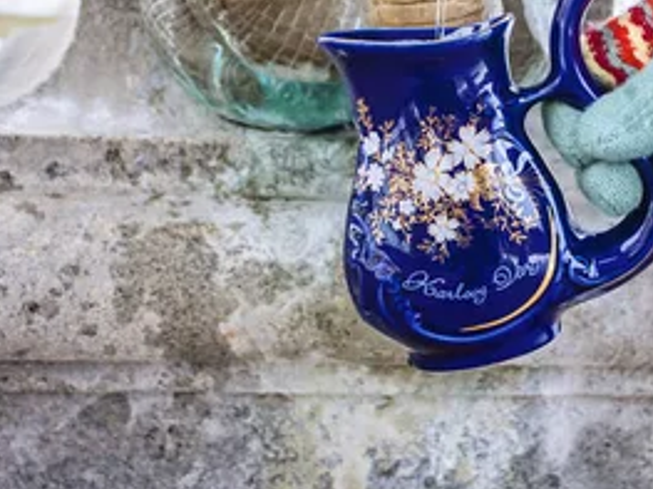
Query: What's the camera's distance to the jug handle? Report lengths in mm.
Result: Approx. 746 mm.
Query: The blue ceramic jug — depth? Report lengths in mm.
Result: Approx. 751 mm.
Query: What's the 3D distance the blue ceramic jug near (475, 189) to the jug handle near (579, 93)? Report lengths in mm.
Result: Approx. 54 mm.
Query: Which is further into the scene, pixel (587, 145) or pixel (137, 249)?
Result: Pixel (137, 249).
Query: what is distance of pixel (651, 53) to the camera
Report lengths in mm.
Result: Approx. 748 mm.
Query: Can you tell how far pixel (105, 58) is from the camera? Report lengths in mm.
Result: Approx. 1035 mm.
